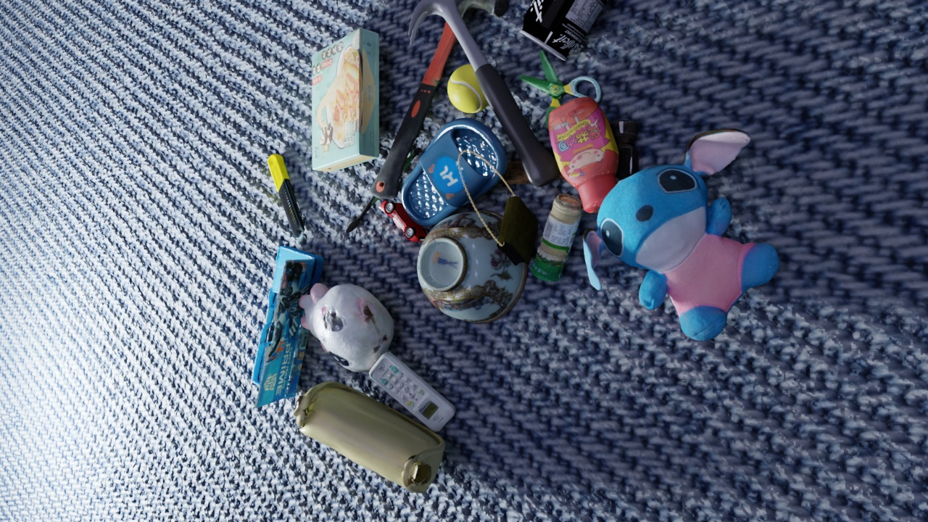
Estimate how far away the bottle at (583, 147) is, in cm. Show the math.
Edge pixels: (558, 106), (596, 213)
True size across the view ≈ 13.5 cm
Size in pixels = √((596 − 558)² + (213 − 106)²) = 114 px
Focal length ≈ 670 px
Distance = focal length × true size / size in pixels = 670 × 13.5 / 114 = 79.3 cm
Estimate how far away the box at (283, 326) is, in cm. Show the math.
Edge pixels: (301, 250), (269, 403)
True size across the view ≈ 25.5 cm
Size in pixels = √((301 − 269)² + (403 − 250)²) = 156 px
Distance = focal length × true size / size in pixels = 670 × 25.5 / 156 = 109.5 cm
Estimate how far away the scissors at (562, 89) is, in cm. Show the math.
Edge pixels: (520, 76), (601, 99)
True size across the view ≈ 11.1 cm
Size in pixels = √((601 − 520)² + (99 − 76)²) = 84 px
Distance = focal length × true size / size in pixels = 670 × 11.1 / 84 = 88.5 cm
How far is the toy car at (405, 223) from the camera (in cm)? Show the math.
Edge pixels: (384, 200), (421, 240)
True size across the view ≈ 8.2 cm
Size in pixels = √((421 − 384)² + (240 − 200)²) = 54 px
Distance = focal length × true size / size in pixels = 670 × 8.2 / 54 = 101.7 cm
